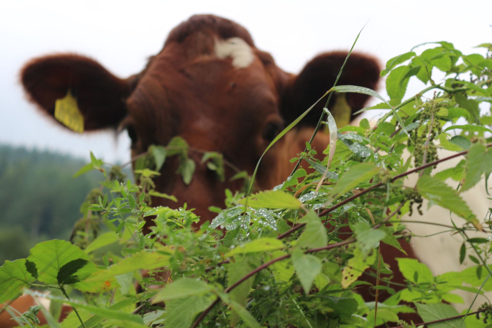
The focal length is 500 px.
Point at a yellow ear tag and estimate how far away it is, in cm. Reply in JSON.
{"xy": [69, 112], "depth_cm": 85.0}
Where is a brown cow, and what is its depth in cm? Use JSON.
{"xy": [204, 103], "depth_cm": 69.4}
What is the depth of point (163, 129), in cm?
67.7
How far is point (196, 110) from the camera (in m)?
0.689
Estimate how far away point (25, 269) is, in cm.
35.9
